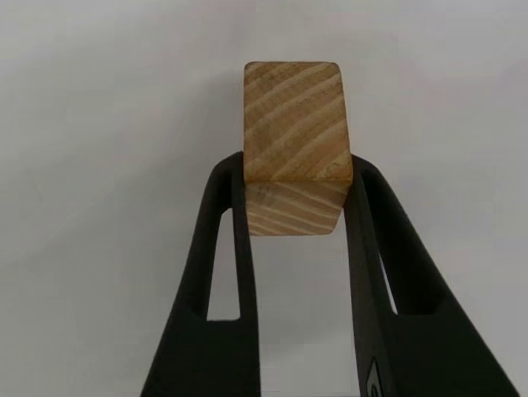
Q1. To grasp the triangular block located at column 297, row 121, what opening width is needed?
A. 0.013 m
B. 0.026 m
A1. B

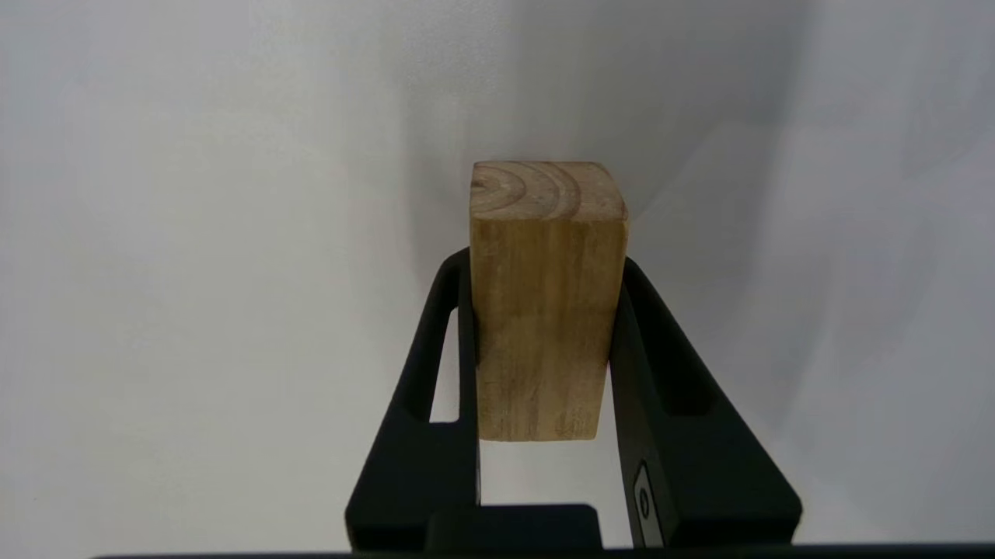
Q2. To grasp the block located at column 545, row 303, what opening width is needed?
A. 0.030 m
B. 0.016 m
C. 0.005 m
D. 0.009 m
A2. A

